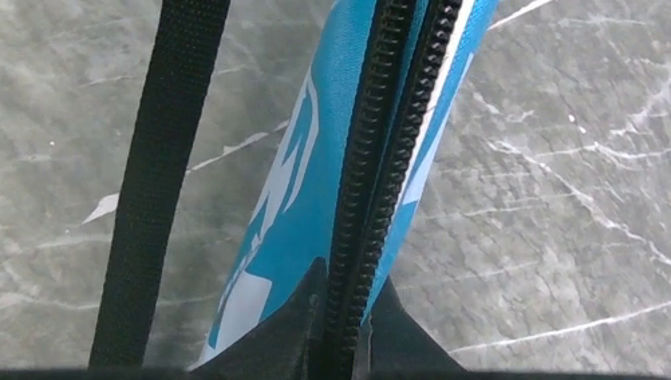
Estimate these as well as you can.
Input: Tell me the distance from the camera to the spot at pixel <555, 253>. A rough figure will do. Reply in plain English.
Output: The camera's distance to the spot at pixel <555, 253> comes out to 33 centimeters.
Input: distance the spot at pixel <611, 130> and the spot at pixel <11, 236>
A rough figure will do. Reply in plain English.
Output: The 3D distance between the spot at pixel <611, 130> and the spot at pixel <11, 236> comes to 33 centimeters.
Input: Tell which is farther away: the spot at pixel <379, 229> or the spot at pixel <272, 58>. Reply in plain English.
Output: Of the spot at pixel <379, 229> and the spot at pixel <272, 58>, the camera is farther from the spot at pixel <272, 58>.
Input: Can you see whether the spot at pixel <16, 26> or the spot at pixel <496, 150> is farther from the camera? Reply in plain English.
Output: Comparing the spot at pixel <16, 26> with the spot at pixel <496, 150>, the object at greater depth is the spot at pixel <496, 150>.
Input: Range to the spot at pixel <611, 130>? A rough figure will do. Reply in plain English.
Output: The camera sees the spot at pixel <611, 130> at a depth of 35 centimeters.
